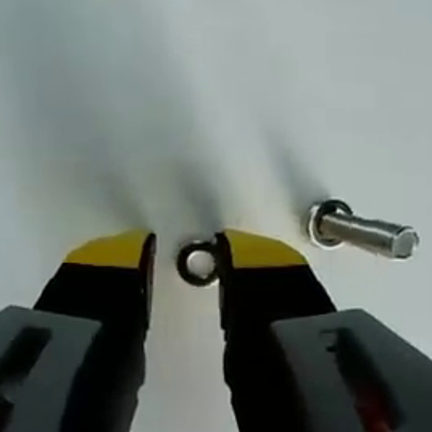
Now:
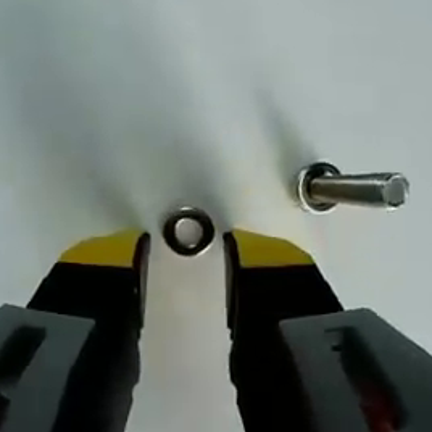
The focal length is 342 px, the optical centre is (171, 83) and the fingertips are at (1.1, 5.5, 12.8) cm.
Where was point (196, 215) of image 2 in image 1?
[208, 246]
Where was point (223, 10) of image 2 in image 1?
[236, 40]
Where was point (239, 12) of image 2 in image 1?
[252, 41]
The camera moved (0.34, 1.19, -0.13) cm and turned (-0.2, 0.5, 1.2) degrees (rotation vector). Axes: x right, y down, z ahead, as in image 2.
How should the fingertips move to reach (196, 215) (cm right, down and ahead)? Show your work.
Same point in image 1: (208, 246)
Lens distortion: too large to triangulate
Depth by eye: about 12.0 cm
Right of the camera: about 0.9 cm
Down from the camera: about 4.9 cm
Offset = (right, down, depth) - fingertips = (0.9, 4.9, 12.0) - (1.1, 5.5, 12.8) = (-0.2, -0.6, -0.8) cm
Would the fingertips close on that exact spot? yes
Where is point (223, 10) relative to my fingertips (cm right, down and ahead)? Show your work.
Same point in image 1: (236, 40)
Lens distortion: small
Corrected for the turn = (236, 40) rotated by (0.2, -0.5, -1.2) degrees = (232, 38)
Parallax in y = 38 - 10 = 28 px
Pixels from centre = 38 - 83 = -45 px
Depth = (focal length * move down - pixels from centre * move ahead) / parallax = (342 * 1.19 - (-45) * (-0.13)) / 28 = (406.98 - 5.85) / 28 = 401.13 / 28 = 14.3 cm
Right of the camera = (x - centre x) * depth / focal length = (223 - 171) * 14.3 / 342 = 2.2 cm
Down from the camera = (y - centre y) * depth / focal length = (10 - 83) * 14.3 / 342 = -3.1 cm
Offset = (right, down, depth) - fingertips = (2.2, -3.1, 14.3) - (1.1, 5.5, 12.8) = (1.1, -8.6, 1.5) cm
Would the fingertips close on that exact spot? no
